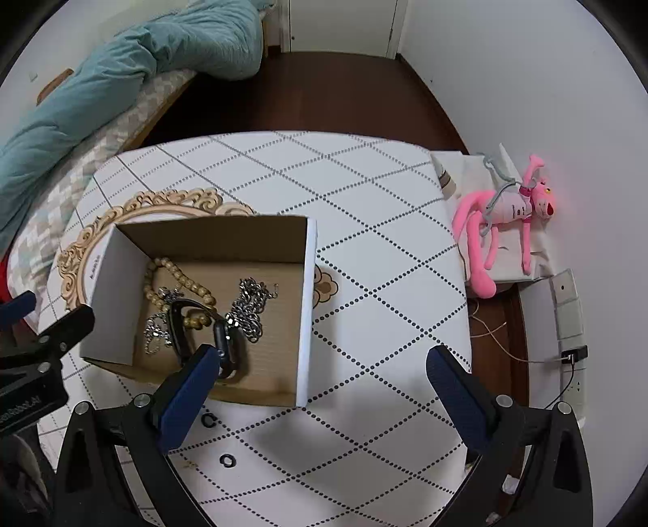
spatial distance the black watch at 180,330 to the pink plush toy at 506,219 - 29.1 in
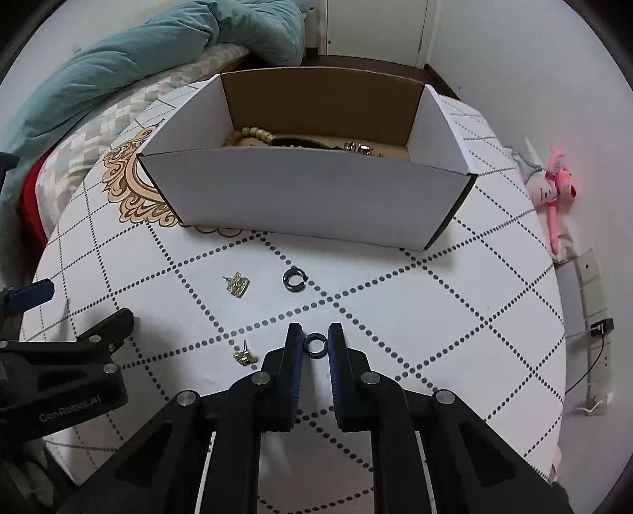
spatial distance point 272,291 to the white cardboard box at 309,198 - 2.3 in
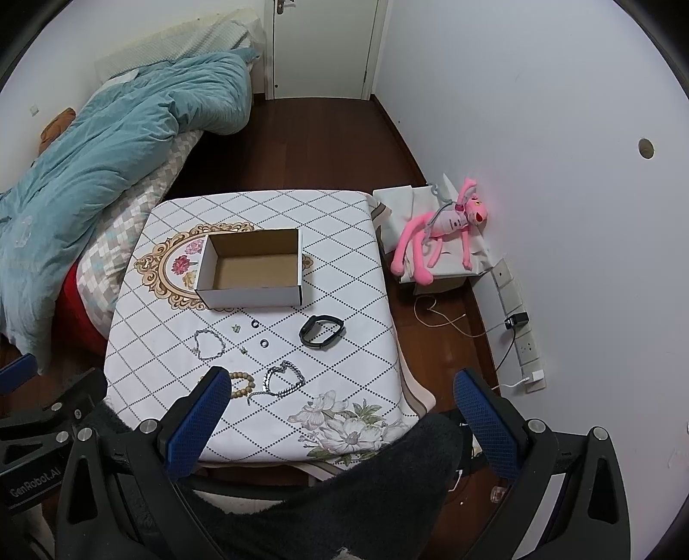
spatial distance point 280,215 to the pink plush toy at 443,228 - 23.5 in
